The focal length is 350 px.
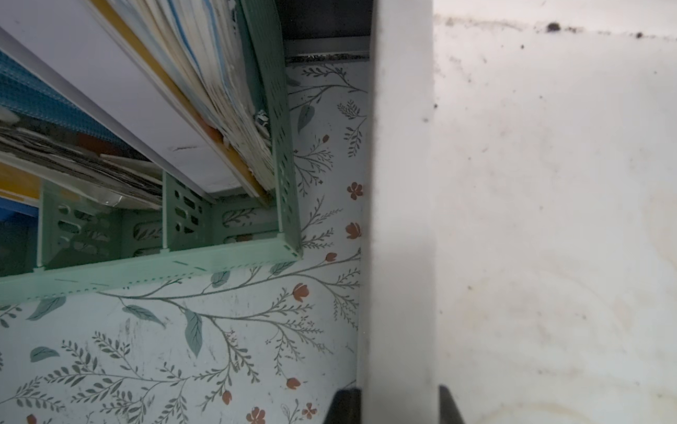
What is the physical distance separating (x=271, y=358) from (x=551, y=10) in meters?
0.32

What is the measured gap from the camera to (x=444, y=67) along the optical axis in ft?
0.38

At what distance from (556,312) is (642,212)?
0.05 metres

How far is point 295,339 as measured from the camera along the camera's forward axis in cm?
33.4

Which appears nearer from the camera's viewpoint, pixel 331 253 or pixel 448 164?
pixel 448 164

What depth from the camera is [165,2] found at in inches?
5.69

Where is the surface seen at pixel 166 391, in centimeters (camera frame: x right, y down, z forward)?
(-14.6, 14.6, 33.3)

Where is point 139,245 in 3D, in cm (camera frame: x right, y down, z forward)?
(-18.4, 2.9, 36.2)

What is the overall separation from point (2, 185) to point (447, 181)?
1.097 ft

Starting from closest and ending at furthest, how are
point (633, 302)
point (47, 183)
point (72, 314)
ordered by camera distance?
point (633, 302) < point (47, 183) < point (72, 314)

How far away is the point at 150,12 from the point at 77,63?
0.06m

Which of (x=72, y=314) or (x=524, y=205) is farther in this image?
(x=72, y=314)

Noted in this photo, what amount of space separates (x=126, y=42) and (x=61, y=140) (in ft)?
0.45

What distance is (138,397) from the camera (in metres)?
0.33

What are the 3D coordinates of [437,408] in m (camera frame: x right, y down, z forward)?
(0.020, 0.037, 0.069)

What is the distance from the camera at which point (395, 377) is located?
0.230 feet

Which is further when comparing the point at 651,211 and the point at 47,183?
the point at 47,183

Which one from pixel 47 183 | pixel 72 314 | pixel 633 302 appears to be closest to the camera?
pixel 633 302

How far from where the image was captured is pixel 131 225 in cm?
36.5

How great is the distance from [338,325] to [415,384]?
10.75 inches

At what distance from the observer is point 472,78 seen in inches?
4.48

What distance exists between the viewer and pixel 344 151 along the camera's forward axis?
14.81 inches

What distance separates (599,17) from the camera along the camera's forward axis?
115 mm
